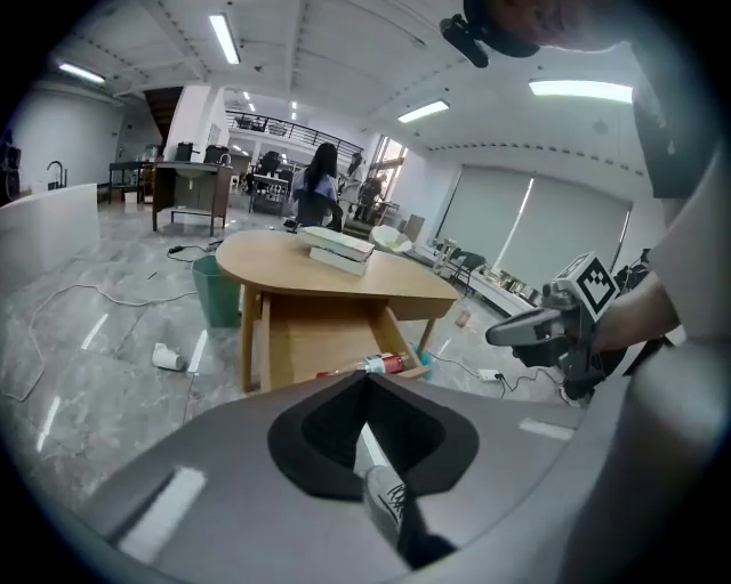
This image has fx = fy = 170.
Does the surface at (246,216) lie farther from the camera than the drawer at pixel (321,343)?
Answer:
yes
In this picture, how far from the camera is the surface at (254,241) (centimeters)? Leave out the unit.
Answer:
53
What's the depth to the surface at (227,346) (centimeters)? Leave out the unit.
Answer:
62
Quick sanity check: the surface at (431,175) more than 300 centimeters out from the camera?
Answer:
yes
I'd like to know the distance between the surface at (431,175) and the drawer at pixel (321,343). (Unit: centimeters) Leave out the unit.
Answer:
514
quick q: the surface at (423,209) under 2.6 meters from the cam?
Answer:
no
